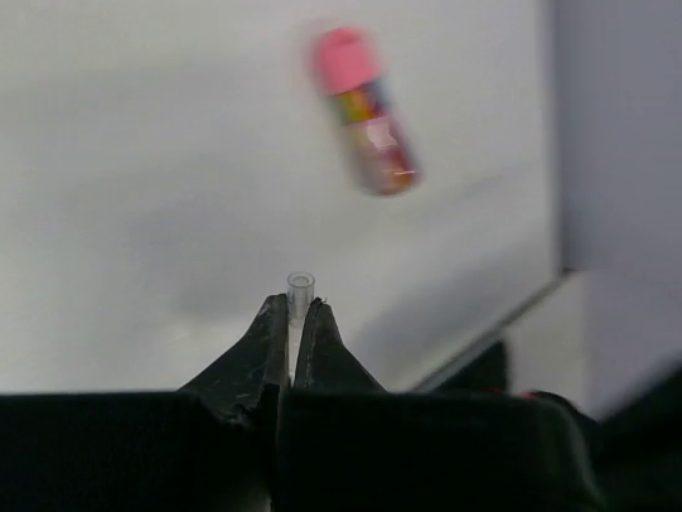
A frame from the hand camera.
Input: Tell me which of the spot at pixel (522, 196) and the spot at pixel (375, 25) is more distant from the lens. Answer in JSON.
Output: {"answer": "spot at pixel (522, 196)"}
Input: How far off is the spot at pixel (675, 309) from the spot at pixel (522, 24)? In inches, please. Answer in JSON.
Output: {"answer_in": 16.1}
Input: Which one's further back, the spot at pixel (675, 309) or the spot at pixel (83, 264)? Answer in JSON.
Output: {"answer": "spot at pixel (675, 309)"}
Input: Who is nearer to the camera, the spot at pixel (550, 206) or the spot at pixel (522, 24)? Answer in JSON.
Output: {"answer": "spot at pixel (522, 24)"}
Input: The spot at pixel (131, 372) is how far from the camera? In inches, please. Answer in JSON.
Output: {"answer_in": 12.5}
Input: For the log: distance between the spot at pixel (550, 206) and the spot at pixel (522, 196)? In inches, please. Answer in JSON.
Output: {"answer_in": 2.4}
